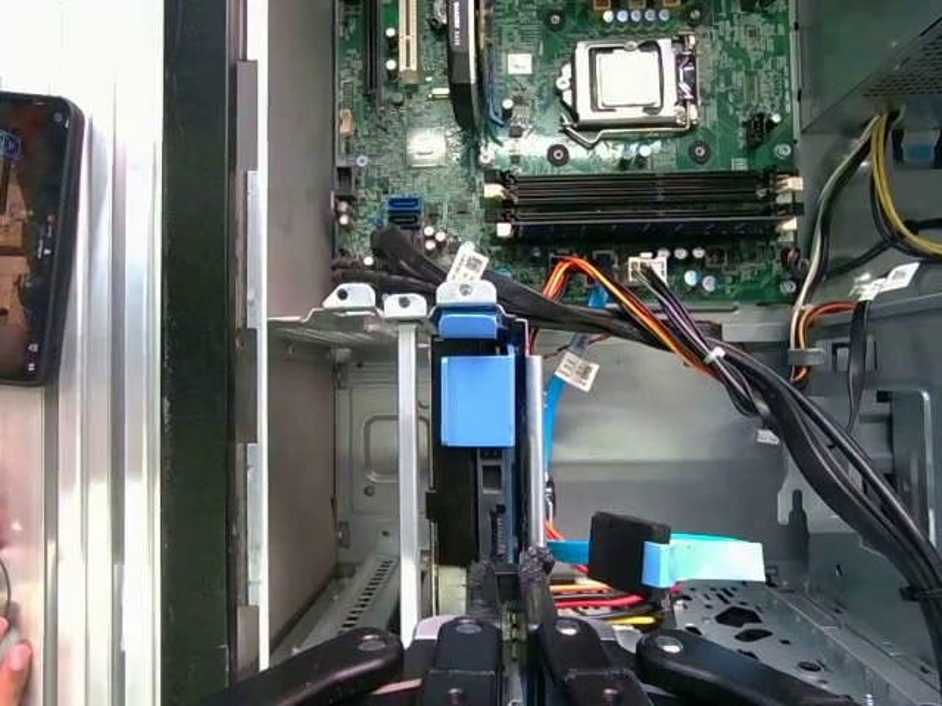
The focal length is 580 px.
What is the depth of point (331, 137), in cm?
31.1
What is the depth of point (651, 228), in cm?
28.4
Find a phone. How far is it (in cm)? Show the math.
Location: (31, 237)
Edge pixels: (41, 96), (41, 384)
Size in the image = 384 - 96 = 288 px
Actual size ~ 16.4 cm
Distance from the camera = focal length * actual size / size in the image = 580 * 16.4 / 288 = 33.0 cm
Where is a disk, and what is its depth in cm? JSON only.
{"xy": [479, 397], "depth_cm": 16.7}
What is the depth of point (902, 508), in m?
0.197
